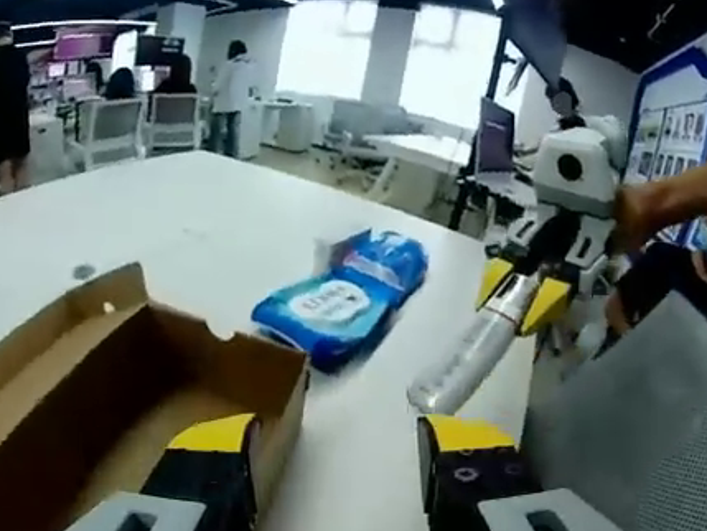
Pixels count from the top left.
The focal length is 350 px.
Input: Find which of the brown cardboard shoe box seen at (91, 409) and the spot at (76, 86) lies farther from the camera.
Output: The spot at (76, 86)
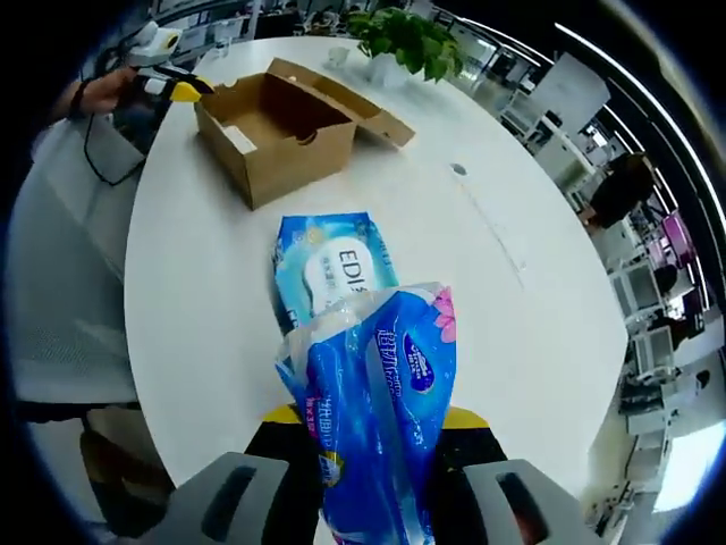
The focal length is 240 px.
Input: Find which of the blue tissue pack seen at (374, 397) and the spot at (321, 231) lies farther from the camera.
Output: The spot at (321, 231)
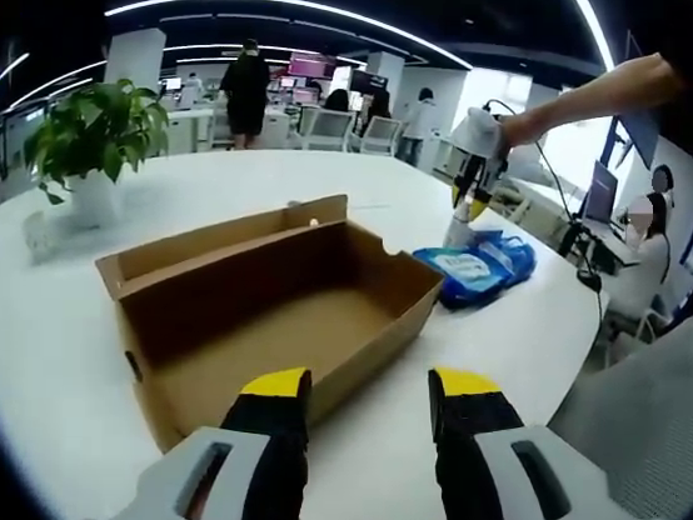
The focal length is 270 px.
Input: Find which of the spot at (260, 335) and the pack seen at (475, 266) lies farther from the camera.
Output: The pack seen at (475, 266)
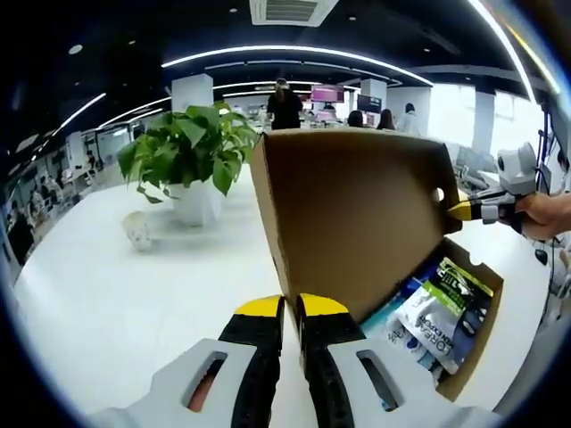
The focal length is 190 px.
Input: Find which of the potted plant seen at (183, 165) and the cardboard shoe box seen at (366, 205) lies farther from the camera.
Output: The potted plant
